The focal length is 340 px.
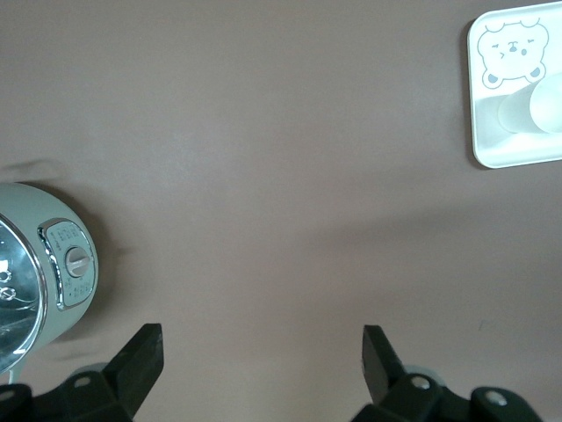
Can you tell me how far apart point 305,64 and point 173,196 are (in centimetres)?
28.0

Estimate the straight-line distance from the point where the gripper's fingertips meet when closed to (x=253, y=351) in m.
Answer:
0.433

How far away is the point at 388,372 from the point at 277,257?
0.429 meters

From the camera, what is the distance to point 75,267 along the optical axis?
454 mm

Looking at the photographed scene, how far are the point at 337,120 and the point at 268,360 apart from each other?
40.2cm

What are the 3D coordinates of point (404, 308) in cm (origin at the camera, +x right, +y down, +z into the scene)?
(19.6, 15.2, 55.2)

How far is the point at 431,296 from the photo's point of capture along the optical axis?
54.9cm

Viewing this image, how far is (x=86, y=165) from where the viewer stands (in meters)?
0.519

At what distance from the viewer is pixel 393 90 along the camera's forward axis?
1.652ft

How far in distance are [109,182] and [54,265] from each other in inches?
5.94

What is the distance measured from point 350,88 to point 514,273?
0.394m

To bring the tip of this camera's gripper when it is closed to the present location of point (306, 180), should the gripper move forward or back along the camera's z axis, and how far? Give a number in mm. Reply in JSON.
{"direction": "forward", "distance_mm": 358}

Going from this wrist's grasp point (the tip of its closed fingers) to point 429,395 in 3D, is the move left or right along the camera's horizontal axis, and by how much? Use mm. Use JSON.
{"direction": "right", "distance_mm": 53}

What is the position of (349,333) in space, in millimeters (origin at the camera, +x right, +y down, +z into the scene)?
(109, 195, 558)

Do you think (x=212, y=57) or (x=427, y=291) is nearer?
(x=212, y=57)

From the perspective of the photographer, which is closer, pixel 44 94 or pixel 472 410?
pixel 472 410

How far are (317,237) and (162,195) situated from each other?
0.821 ft

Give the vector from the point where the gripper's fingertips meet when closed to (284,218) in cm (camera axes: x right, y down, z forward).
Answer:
(1.1, -5.7, 36.7)

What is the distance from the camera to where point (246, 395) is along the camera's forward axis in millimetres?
574

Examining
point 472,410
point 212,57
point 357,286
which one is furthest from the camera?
point 357,286

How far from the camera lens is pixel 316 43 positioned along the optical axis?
1.621 ft

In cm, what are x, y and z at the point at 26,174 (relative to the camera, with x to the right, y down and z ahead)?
(-39.7, -6.2, 52.1)

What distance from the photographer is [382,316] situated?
1.818 ft

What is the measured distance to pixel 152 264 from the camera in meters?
0.542

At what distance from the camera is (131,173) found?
1.709 ft

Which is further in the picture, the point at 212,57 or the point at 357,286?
the point at 357,286

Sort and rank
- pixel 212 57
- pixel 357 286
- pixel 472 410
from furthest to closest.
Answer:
pixel 357 286 → pixel 212 57 → pixel 472 410
